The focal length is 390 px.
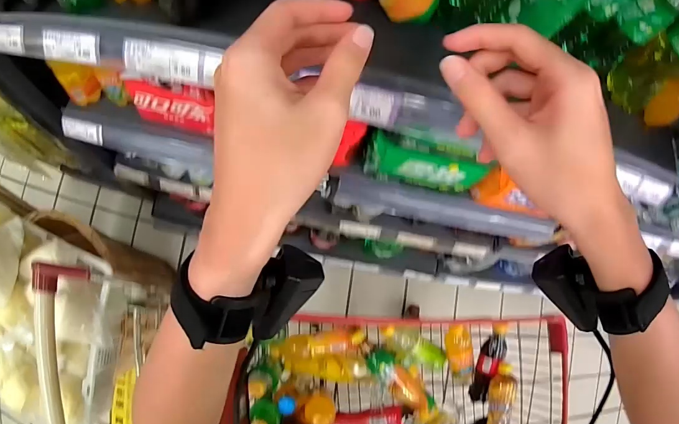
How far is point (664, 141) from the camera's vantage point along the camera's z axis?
0.396 meters

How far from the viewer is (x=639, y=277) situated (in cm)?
16.9

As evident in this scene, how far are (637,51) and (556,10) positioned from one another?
171 mm

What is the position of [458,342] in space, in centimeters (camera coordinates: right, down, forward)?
(24.3, 28.2, 75.7)

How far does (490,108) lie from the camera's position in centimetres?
18.3

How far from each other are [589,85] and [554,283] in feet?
0.455

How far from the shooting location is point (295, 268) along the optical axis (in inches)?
9.64

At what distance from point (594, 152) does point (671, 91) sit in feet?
1.208

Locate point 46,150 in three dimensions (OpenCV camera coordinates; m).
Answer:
(-0.637, -0.110, 0.641)

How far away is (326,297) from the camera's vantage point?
1.319m

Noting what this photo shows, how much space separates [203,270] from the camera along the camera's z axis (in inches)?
7.86

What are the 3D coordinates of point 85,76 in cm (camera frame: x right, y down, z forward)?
(-43.7, -21.0, 51.5)

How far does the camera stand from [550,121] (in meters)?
0.169

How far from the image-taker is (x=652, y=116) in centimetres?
38.5

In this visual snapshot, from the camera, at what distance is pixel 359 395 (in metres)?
0.844
